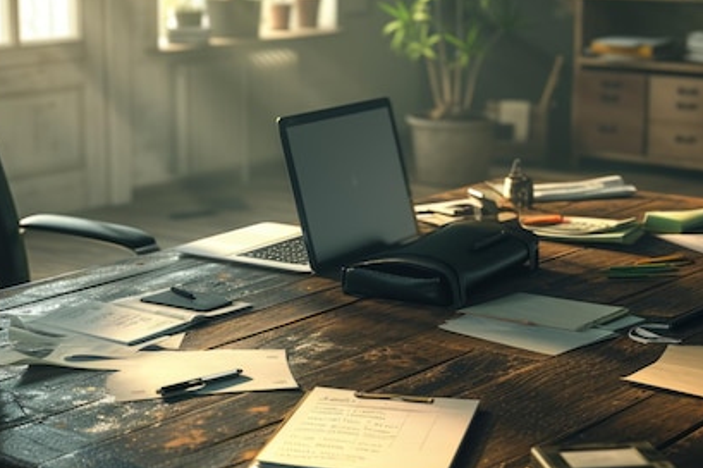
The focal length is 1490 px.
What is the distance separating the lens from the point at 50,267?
17.8ft

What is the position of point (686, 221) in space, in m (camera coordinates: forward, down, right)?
(3.04, -0.03, 0.67)

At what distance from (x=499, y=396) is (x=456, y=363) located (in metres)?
0.16

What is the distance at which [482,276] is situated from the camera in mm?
2465

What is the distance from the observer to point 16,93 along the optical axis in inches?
242

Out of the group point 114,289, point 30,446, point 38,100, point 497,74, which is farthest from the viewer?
point 497,74

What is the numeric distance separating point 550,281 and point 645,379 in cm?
58

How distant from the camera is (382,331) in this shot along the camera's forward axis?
89.6 inches

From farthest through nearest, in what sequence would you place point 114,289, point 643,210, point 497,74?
point 497,74 > point 643,210 > point 114,289

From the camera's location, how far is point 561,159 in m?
7.96

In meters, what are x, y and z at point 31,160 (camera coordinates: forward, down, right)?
(6.28, -0.31, -1.35)

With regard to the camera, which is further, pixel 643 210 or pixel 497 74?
pixel 497 74

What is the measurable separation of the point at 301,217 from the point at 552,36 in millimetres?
5777

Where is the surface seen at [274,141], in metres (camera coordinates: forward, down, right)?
(7.73, -0.48, -0.40)

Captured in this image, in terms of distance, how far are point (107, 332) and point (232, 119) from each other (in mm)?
5154

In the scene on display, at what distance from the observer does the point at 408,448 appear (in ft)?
5.64

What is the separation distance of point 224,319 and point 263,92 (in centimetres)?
518

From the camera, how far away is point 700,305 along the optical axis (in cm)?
245

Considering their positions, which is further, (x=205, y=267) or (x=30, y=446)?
(x=205, y=267)

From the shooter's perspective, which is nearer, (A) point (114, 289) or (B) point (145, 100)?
(A) point (114, 289)

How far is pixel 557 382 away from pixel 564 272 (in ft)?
2.19

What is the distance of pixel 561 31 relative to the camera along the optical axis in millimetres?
8128

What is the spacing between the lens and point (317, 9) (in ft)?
25.0
